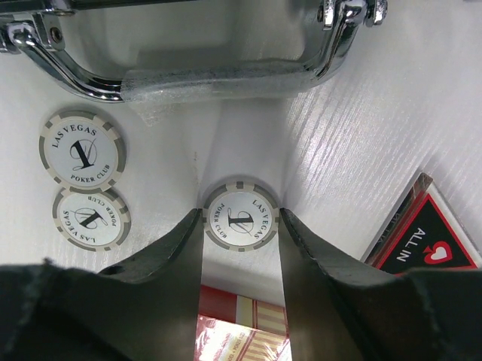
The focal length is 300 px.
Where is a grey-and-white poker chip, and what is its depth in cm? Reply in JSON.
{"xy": [93, 221], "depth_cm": 15.3}
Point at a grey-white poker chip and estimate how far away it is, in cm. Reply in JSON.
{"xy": [239, 212], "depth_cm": 14.6}
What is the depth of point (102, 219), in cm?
15.2
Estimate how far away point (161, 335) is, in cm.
6.7
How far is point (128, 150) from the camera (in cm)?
13.9
